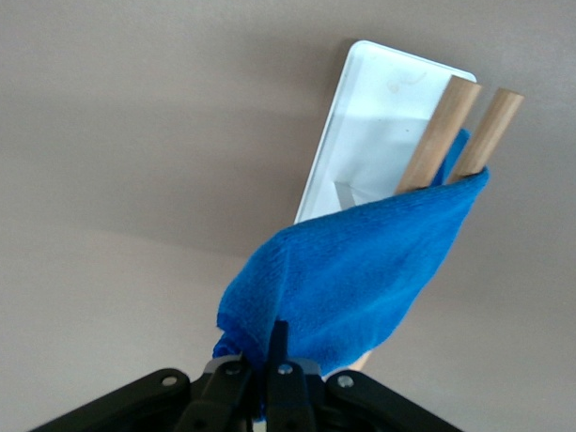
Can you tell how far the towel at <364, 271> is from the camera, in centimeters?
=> The depth is 18.7 cm.
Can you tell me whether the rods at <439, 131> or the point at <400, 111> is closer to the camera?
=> The rods at <439, 131> is closer.
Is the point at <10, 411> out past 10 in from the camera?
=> Yes
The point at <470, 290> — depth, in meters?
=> The depth is 0.385 m.
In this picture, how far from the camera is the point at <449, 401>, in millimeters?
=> 465 mm, roughly.
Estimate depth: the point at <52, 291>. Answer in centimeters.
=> Somewhere near 37.8 cm.
